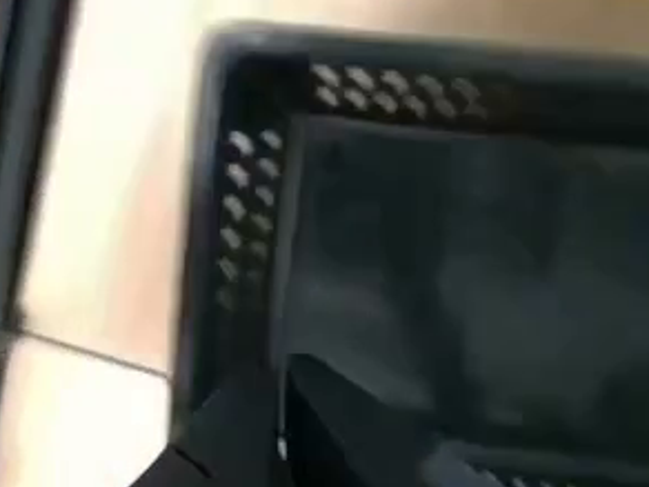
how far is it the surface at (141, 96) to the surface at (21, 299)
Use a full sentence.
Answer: The vector from the surface at (141, 96) to the surface at (21, 299) has a length of 9.0 centimetres.
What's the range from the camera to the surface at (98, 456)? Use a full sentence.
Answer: Relative to the camera, the surface at (98, 456) sits at a depth of 26.9 centimetres.
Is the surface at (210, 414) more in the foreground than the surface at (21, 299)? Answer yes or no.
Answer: yes
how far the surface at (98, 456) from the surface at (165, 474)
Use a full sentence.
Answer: The distance separating the surface at (98, 456) and the surface at (165, 474) is roughly 22.4 centimetres.
